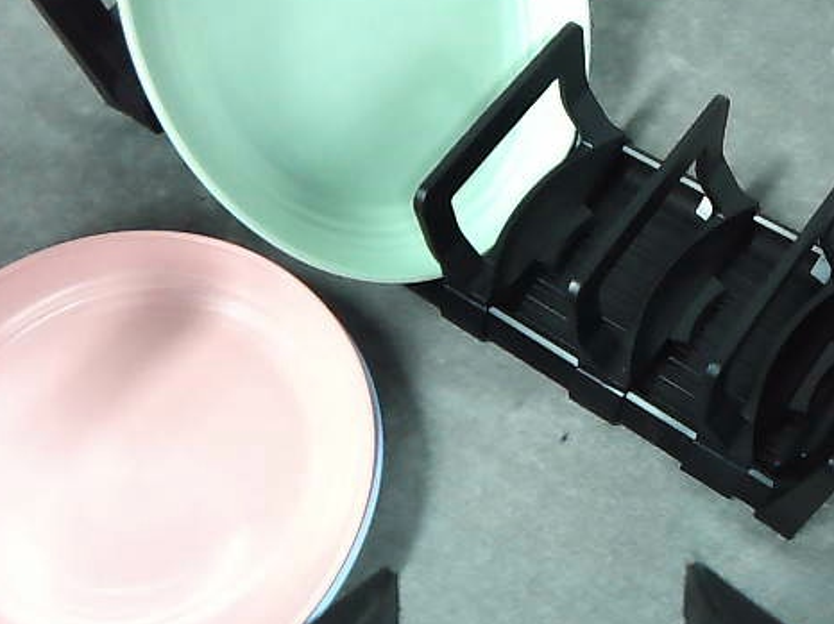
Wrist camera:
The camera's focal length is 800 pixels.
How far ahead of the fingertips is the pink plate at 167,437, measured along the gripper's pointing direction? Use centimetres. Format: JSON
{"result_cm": 21.0}
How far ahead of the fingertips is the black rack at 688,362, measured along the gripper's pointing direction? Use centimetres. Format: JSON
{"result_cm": 21.7}
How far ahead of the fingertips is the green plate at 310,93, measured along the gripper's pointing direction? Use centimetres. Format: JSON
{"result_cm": 23.2}
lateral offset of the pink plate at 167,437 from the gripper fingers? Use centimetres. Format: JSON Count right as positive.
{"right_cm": -15.7}
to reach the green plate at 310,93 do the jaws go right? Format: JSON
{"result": false}
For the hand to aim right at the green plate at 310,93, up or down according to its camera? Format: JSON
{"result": "up"}
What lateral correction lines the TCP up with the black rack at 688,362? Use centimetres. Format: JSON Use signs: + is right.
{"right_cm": 6.3}
